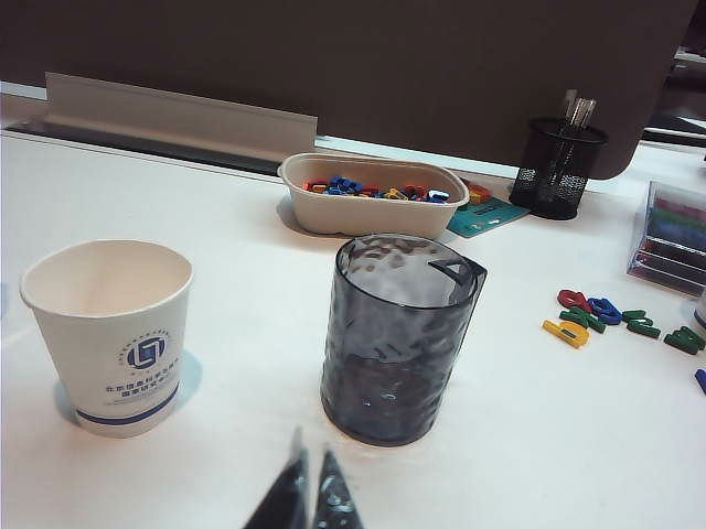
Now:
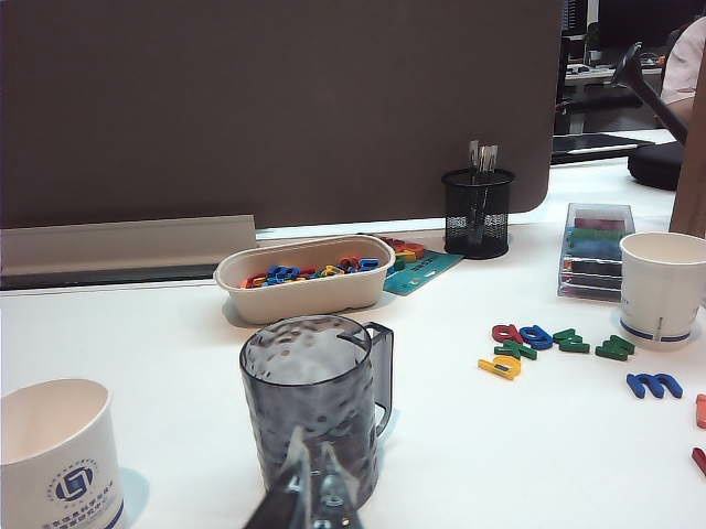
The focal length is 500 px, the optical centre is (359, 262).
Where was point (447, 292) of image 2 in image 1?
[511, 244]
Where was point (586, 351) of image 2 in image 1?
[655, 336]
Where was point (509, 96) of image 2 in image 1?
[623, 49]
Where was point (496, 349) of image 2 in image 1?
[563, 314]
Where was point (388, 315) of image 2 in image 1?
hidden
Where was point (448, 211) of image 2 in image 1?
[524, 160]
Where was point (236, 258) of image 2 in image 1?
[301, 158]
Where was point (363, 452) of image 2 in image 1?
[439, 387]
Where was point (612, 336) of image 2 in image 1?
[683, 327]
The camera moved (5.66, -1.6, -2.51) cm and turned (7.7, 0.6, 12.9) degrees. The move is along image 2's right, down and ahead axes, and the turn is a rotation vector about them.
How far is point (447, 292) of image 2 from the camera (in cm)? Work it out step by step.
Same point in image 1: (511, 244)
Lens distortion: small
Corrected for the turn = (511, 244) rotated by (-7.7, -0.6, -12.9) degrees = (505, 278)
Parallax in x = 505 - 447 = 58 px
Pixels from centre = 505 - 359 = 146 px
Depth = (focal length · move right - pixels from centre · move ahead) / parallax = (500 · 5.66 - 146 · (-2.51)) / 58 = (2830 - (-366.46)) / 58 = 3196.46 / 58 = 55.1 cm
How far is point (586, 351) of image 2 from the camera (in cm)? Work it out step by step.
Same point in image 1: (655, 336)
Lens distortion: small
Corrected for the turn = (655, 336) rotated by (-7.7, -0.6, -12.9) degrees = (671, 336)
Parallax in x = 671 - 586 = 85 px
Pixels from centre = 671 - 359 = 312 px
Depth = (focal length · move right - pixels from centre · move ahead) / parallax = (500 · 5.66 - 312 · (-2.51)) / 85 = (2830 - (-783.12)) / 85 = 3613.12 / 85 = 42.5 cm
